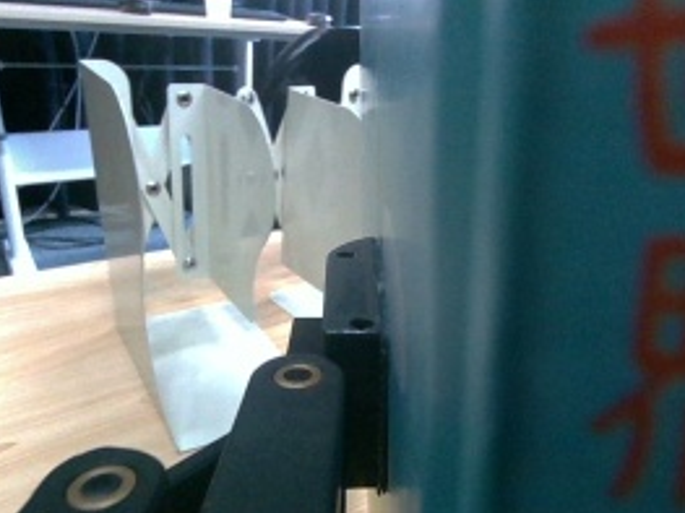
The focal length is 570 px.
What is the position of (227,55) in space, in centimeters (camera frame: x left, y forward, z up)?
(40.6, 202.5, 71.1)

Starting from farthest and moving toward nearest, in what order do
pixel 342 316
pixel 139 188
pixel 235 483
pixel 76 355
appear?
pixel 76 355, pixel 139 188, pixel 342 316, pixel 235 483

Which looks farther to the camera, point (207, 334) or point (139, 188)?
point (207, 334)

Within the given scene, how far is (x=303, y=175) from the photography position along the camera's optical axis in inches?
15.77

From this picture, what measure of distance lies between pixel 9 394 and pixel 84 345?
0.056m

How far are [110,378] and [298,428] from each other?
29.6 centimetres

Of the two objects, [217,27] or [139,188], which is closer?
[139,188]

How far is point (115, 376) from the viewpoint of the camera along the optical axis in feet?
1.095

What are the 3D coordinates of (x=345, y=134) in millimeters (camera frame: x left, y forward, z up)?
(-2, 357, 77)

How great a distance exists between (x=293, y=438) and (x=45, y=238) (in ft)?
6.865

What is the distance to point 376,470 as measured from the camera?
9.4 centimetres

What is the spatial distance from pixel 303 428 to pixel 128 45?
2010mm

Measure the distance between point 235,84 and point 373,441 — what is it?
200.7 cm

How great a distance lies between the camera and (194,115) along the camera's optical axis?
360 millimetres

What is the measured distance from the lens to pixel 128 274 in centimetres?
30.6

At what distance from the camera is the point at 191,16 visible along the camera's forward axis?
4.749ft

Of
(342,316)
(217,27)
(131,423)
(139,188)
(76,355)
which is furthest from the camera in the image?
(217,27)

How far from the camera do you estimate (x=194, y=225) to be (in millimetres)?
391

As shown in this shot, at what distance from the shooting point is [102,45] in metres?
1.776

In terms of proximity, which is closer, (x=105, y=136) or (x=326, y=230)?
(x=105, y=136)

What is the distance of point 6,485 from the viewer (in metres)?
0.256

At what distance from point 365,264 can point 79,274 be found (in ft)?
1.270

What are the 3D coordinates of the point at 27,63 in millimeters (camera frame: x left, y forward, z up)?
(913, 1655, 558)
